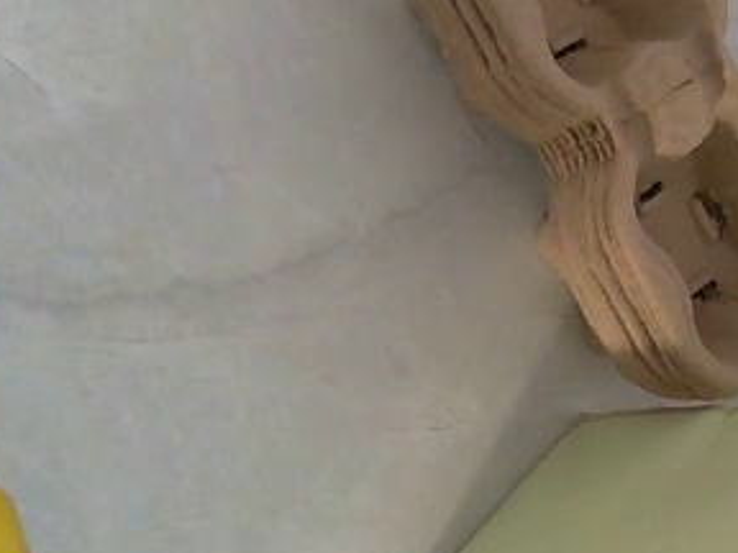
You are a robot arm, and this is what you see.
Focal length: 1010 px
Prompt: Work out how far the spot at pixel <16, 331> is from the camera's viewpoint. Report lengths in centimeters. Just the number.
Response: 32.1

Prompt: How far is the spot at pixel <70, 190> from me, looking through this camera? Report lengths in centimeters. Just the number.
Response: 33.2

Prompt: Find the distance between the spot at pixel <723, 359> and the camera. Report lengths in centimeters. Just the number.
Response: 34.5

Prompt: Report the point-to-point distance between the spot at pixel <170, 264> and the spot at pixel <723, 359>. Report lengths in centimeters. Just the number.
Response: 19.1

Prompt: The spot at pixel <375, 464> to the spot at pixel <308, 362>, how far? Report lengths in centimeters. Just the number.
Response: 4.3

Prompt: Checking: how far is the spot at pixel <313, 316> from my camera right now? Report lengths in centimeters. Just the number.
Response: 36.1

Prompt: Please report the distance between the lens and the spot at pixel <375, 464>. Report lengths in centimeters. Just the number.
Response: 36.3

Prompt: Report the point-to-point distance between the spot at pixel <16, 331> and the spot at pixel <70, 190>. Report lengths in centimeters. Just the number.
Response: 4.6

